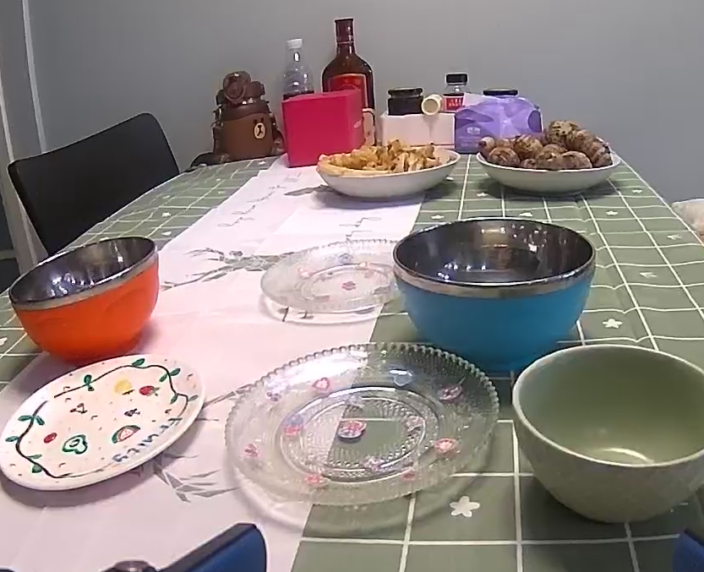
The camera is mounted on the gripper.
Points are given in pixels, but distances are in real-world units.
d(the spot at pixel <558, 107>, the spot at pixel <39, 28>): 1220 millimeters
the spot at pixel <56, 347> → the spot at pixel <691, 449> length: 437 millimeters
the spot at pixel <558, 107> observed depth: 1210 millimeters
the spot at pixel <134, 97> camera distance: 1348 millimeters
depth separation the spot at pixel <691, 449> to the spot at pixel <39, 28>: 1064 millimeters
